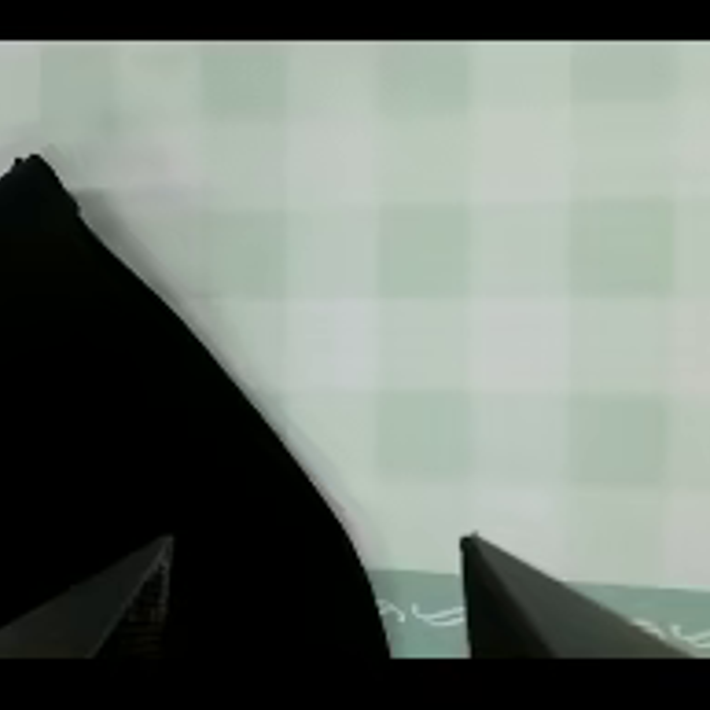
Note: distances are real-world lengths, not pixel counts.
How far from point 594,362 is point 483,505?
0.077 m

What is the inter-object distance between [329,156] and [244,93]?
0.161 feet

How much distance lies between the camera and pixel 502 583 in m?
0.166

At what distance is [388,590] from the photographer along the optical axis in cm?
37.8

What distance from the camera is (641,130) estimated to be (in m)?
0.359

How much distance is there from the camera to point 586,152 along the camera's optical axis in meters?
0.362

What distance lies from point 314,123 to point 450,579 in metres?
0.212

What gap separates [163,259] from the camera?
0.392m

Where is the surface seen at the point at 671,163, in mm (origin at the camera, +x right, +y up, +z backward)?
(129, 78, -357)

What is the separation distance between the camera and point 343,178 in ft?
1.243

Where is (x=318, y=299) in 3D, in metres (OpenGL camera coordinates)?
(-0.017, 0.025, -0.381)

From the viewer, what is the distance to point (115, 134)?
0.395 metres

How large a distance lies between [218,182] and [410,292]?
0.102 metres

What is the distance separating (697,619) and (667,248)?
6.09 inches

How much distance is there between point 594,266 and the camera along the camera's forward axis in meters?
0.363

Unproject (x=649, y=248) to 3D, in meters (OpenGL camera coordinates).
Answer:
(0.121, 0.044, -0.359)

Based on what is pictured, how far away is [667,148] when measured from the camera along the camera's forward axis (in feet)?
1.172

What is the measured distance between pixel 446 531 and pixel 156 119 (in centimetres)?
23.1
